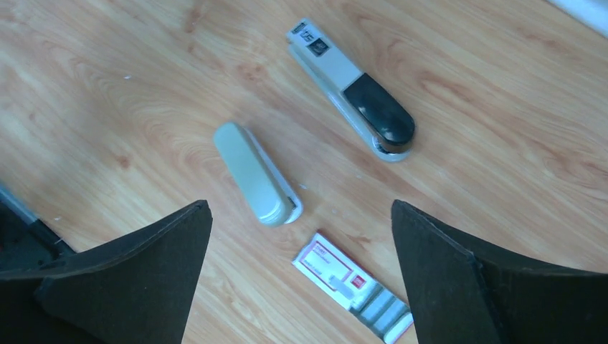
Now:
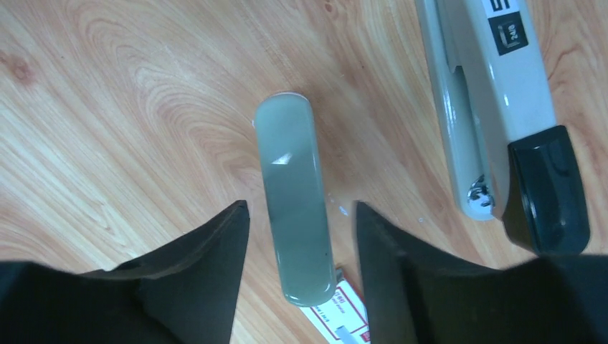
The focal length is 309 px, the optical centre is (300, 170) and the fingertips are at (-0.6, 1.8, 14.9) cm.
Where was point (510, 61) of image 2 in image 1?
[324, 57]
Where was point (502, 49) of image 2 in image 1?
[317, 54]
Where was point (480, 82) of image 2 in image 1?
[319, 73]
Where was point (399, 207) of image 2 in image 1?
[338, 172]
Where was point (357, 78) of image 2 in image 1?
[278, 104]
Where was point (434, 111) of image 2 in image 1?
[330, 104]
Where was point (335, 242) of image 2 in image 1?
[307, 212]
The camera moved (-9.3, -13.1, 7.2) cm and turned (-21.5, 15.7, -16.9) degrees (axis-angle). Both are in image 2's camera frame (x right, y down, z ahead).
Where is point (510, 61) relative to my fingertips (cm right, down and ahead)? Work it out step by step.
In image 1: (324, 57)
Lens distortion: small
Corrected for the turn = (324, 57) rotated by (21.5, -15.7, 16.9) degrees = (295, -101)
Parallax in x = 295 - 510 = -215 px
Pixels from centre = 295 - 300 = -5 px
Depth = (focal length * move right - pixels from centre * move ahead) / parallax = (309 * (-9.3) - (-5) * 7.2) / (-215) = (-2873.7 - (-36)) / (-215) = -2837.7 / (-215) = 13.2 cm
Right of the camera = (x - centre x) * depth / focal length = (510 - 300) * 13.2 / 309 = 9.0 cm
Down from the camera = (y - centre y) * depth / focal length = (61 - 170) * 13.2 / 309 = -4.7 cm
From the fingertips = (right, down, depth) - fingertips = (9.0, -4.7, 13.2) - (-0.6, 1.8, 14.9) = (9.6, -6.5, -1.7) cm
Would closing now pinch that exact spot? no
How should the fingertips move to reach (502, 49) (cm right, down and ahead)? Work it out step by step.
In image 1: (317, 54)
Lens distortion: small
Corrected for the turn = (317, 54) rotated by (21.5, -15.7, 16.9) degrees = (288, -109)
Parallax in x = 288 - 502 = -214 px
Pixels from centre = 288 - 300 = -12 px
Depth = (focal length * move right - pixels from centre * move ahead) / parallax = (309 * (-9.3) - (-12) * 7.2) / (-214) = (-2873.7 - (-86.4)) / (-214) = -2787.3 / (-214) = 13.0 cm
Right of the camera = (x - centre x) * depth / focal length = (502 - 300) * 13.0 / 309 = 8.5 cm
Down from the camera = (y - centre y) * depth / focal length = (49 - 170) * 13.0 / 309 = -5.1 cm
From the fingertips = (right, down, depth) - fingertips = (8.5, -5.1, 13.0) - (-0.6, 1.8, 14.9) = (9.1, -6.9, -1.9) cm
Would closing now pinch that exact spot? no
